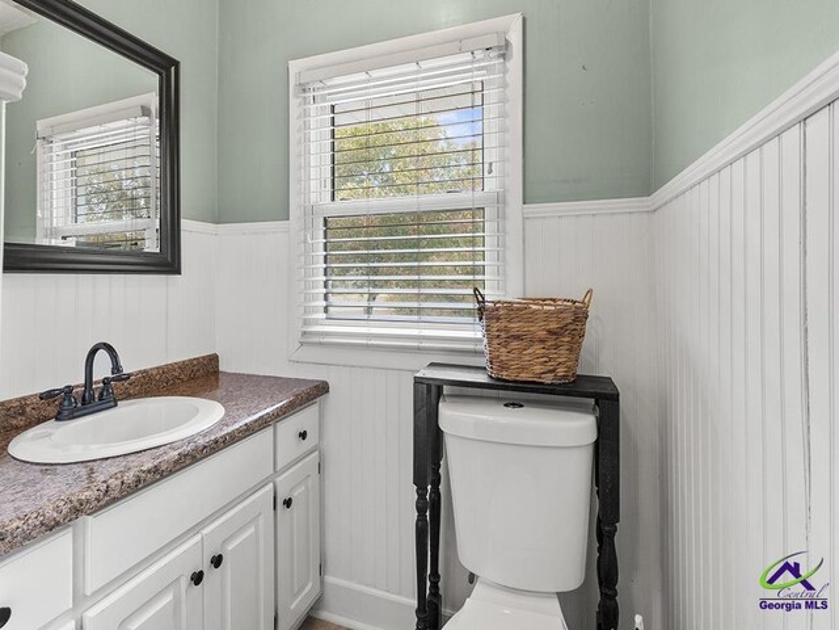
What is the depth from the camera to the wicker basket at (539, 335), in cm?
121.2
